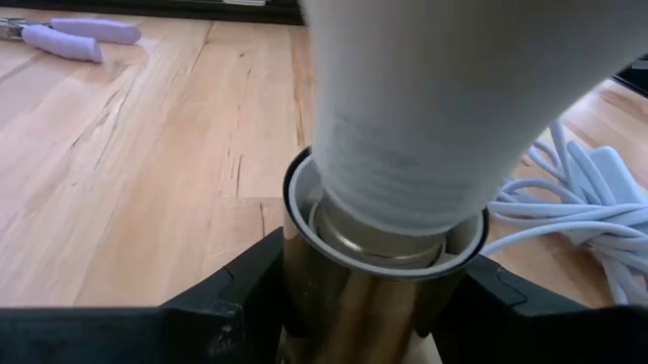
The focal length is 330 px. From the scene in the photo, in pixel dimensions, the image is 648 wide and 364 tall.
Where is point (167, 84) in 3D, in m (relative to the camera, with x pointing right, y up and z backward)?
(-0.128, 0.081, -0.262)

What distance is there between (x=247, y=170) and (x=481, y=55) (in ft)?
0.546

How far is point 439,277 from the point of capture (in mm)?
60

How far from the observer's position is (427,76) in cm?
4.0

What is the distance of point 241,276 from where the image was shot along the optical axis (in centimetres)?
6.9

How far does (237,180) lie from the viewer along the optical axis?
0.183 meters

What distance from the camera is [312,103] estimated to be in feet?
0.854

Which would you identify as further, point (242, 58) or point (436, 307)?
point (242, 58)

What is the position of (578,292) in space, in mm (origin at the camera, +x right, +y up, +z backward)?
(112, -48, -144)

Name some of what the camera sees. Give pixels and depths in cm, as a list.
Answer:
- brassy socket (354,294): 6.2 cm

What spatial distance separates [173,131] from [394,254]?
0.636 feet

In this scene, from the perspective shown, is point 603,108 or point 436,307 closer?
point 436,307

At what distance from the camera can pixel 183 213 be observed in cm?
16.1

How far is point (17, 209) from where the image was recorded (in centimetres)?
15.2

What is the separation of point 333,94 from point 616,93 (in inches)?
16.51

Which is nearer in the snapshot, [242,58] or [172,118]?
[172,118]

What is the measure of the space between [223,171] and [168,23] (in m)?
0.291

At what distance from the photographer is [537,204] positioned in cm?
14.8
